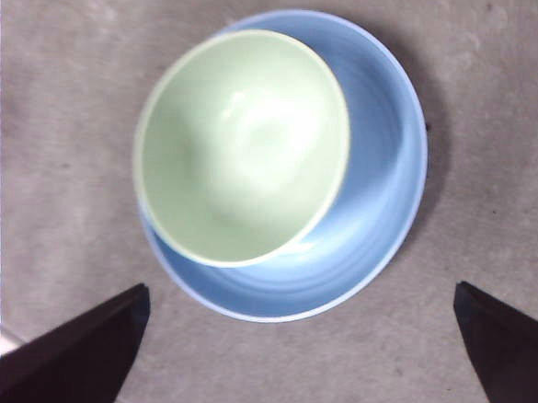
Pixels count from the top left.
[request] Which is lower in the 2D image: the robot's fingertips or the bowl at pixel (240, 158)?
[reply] The robot's fingertips.
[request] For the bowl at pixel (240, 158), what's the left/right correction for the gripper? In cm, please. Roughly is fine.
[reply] Left: 4 centimetres.
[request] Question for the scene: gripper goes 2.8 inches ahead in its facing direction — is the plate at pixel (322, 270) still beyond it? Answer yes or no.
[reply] Yes.
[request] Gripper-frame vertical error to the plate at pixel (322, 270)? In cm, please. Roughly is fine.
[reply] Down: 7 centimetres.
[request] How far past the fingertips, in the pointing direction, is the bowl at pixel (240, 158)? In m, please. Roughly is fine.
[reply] ~0.19 metres.
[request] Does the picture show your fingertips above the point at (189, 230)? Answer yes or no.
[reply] No.
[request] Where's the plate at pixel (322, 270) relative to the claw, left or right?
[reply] Right.
